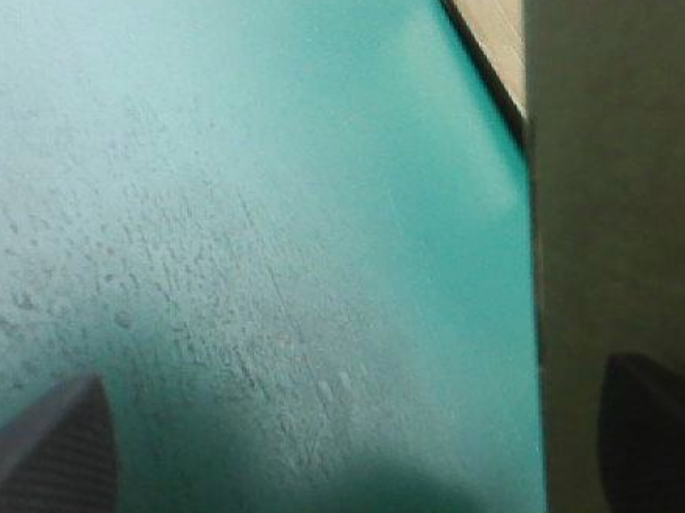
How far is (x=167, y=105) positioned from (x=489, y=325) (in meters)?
0.329

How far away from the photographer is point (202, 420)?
1.337ft

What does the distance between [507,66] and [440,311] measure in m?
0.425

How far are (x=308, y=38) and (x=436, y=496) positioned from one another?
0.390 m

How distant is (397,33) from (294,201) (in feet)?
1.102

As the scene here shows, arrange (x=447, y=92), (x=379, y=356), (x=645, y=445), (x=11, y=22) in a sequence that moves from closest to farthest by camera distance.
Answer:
(x=645, y=445)
(x=11, y=22)
(x=379, y=356)
(x=447, y=92)

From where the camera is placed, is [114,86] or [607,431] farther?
[114,86]

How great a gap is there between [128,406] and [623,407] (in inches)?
12.20

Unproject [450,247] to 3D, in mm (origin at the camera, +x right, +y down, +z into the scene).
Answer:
(95, -8, 676)

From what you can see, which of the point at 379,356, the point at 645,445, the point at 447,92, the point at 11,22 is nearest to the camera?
the point at 645,445

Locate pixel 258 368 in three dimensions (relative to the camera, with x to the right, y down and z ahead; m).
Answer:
(-0.049, 0.065, 0.451)

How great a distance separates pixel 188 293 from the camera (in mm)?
439

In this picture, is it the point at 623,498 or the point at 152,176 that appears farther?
the point at 152,176

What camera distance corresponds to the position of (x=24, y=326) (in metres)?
0.360

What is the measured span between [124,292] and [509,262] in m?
0.435

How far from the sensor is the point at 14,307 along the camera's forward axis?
361 millimetres

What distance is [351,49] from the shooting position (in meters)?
0.712

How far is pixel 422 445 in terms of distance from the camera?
527 mm

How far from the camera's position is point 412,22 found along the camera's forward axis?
84.5 cm

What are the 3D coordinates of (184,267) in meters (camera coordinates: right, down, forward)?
(-0.091, 0.006, 0.446)

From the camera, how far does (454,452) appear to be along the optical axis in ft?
1.799

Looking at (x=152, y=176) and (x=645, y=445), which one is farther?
(x=152, y=176)

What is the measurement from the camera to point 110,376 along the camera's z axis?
1.247 ft
